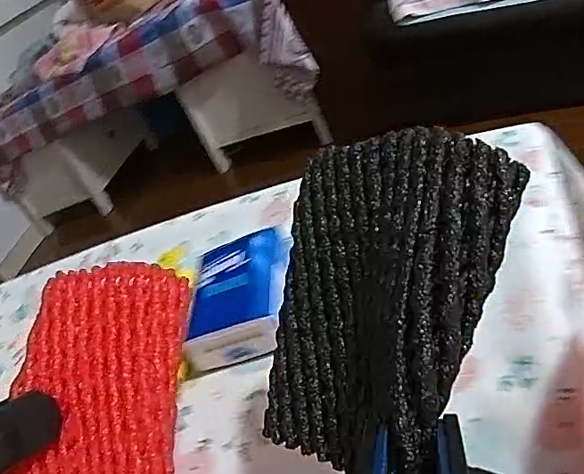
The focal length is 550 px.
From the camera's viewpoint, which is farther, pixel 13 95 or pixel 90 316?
pixel 13 95

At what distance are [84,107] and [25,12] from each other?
2.952 ft

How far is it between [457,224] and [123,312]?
12.6cm

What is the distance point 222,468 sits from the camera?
23.5 centimetres

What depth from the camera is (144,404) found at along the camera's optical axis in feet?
0.57

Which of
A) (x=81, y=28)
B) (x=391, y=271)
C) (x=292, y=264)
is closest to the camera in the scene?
(x=391, y=271)

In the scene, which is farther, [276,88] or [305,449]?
[276,88]

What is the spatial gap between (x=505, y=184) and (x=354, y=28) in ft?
3.96

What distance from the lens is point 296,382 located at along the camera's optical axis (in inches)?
5.50

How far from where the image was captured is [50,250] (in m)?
1.95

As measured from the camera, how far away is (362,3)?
1202 millimetres

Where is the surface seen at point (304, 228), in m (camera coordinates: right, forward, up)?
(0.004, 0.163, 0.002)

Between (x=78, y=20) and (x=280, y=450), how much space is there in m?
1.86

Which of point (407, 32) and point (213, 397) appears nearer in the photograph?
point (213, 397)

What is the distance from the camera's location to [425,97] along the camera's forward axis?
128.0 centimetres

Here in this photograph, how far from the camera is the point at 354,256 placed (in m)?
0.14

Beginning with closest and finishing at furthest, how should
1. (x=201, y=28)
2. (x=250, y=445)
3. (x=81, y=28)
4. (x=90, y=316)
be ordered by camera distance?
(x=90, y=316), (x=250, y=445), (x=201, y=28), (x=81, y=28)

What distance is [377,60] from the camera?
4.105 feet

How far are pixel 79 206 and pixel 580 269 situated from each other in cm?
214.8

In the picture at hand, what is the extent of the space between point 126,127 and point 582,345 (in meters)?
2.06

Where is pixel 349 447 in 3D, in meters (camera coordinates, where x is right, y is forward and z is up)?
(0.012, 0.118, -0.048)

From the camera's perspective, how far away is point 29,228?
2.02 meters

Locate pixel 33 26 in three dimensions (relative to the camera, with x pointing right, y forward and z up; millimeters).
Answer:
(-1163, 2087, 921)
